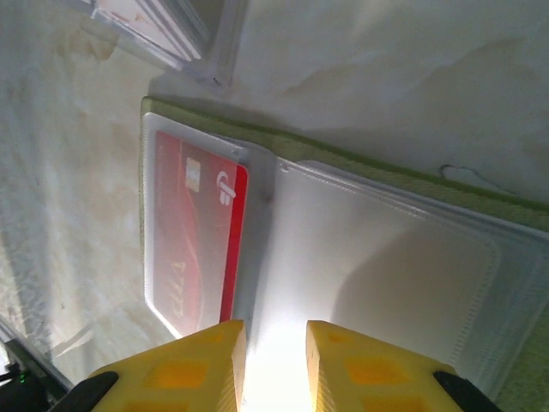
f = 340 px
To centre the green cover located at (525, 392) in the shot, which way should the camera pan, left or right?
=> right
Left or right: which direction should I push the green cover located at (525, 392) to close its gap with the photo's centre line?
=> left
